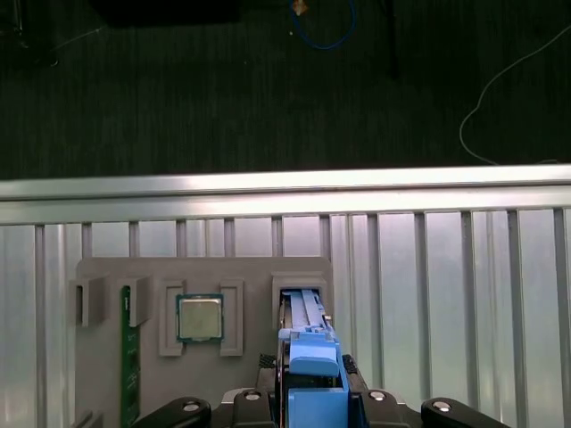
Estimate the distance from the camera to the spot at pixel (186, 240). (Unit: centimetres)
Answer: ~29.1 cm
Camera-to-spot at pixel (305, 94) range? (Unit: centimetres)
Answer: ~110.8 cm
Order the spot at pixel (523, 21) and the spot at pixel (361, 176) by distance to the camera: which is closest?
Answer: the spot at pixel (361, 176)
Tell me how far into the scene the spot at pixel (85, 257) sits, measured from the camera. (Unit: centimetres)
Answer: ~28.9 cm
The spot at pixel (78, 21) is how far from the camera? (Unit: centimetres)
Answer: ~109.9 cm
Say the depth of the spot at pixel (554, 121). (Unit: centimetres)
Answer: ~113.3 cm
